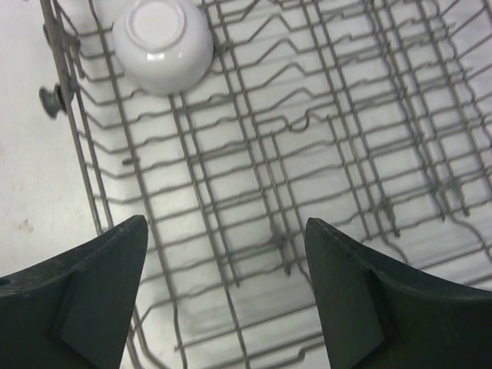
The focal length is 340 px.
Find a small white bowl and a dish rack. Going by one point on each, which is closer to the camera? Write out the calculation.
Small white bowl: pixel (161, 30), depth ≈ 32.8 cm
Dish rack: pixel (364, 119), depth ≈ 39.0 cm
Compare the depths: 32.8 < 39.0
Closer: small white bowl
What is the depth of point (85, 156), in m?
0.375
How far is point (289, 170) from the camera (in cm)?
38.0
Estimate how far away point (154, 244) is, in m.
0.365
